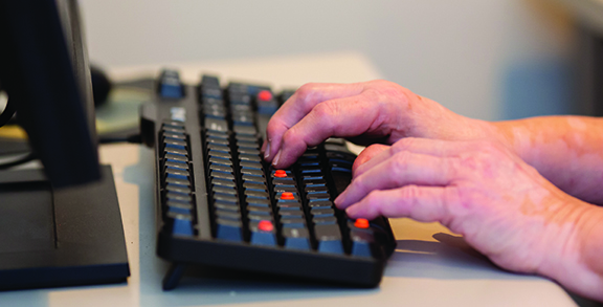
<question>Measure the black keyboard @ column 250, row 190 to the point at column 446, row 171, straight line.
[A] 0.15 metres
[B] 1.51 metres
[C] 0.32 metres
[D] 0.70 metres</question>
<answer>A</answer>
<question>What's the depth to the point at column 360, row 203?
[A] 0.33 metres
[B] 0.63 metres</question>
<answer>B</answer>
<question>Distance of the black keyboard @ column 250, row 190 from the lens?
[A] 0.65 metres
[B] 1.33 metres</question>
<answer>A</answer>
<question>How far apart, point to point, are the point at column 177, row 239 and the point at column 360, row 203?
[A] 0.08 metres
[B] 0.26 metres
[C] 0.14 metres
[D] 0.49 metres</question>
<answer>C</answer>
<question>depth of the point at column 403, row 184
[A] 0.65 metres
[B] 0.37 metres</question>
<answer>A</answer>
